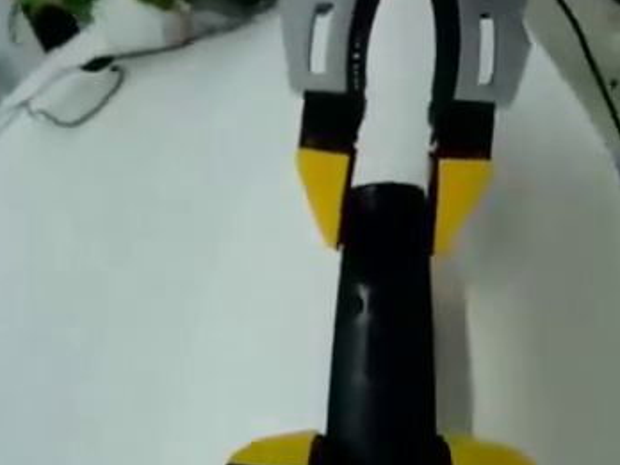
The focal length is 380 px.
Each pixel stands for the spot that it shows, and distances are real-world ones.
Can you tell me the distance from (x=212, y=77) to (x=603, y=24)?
3.35 m

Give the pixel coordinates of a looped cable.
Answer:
[82,86]

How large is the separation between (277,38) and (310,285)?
1.247 ft

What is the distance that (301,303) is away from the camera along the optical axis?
20.8cm

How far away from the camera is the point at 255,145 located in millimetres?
307

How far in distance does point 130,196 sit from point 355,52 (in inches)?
9.74

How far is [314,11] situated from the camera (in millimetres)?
120

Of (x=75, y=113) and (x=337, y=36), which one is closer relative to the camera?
(x=337, y=36)

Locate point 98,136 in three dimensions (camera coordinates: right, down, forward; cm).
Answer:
(-25.7, -11.4, 39.1)

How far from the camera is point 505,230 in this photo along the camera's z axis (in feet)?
0.69

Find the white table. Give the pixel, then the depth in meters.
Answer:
(82, 321), 0.231 meters

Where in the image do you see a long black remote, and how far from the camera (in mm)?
(382, 357), 122 mm

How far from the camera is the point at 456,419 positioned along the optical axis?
0.15 metres

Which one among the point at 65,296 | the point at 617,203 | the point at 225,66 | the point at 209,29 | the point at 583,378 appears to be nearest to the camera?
the point at 583,378

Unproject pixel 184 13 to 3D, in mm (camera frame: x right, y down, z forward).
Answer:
(-208, -331, 487)

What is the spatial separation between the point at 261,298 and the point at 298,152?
10.1 cm

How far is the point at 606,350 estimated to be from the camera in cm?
14.8

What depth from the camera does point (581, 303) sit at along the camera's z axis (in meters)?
0.17

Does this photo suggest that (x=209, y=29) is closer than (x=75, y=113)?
No

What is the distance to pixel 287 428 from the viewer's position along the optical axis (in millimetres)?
166
